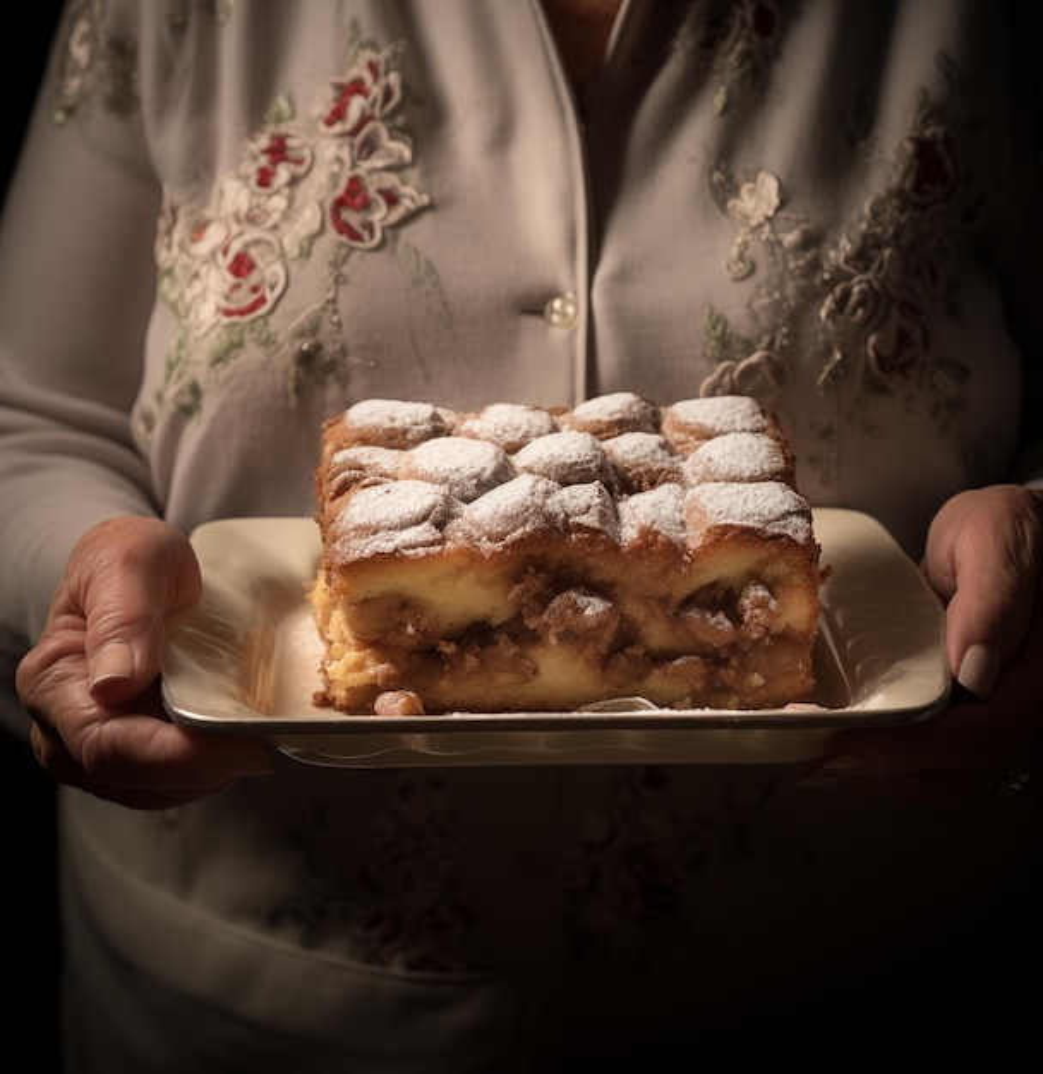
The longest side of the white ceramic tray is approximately 292 millimeters.
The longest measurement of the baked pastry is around 182 millimeters.
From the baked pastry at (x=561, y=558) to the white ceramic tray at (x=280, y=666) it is 132 millimeters.
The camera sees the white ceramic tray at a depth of 778 millimeters.
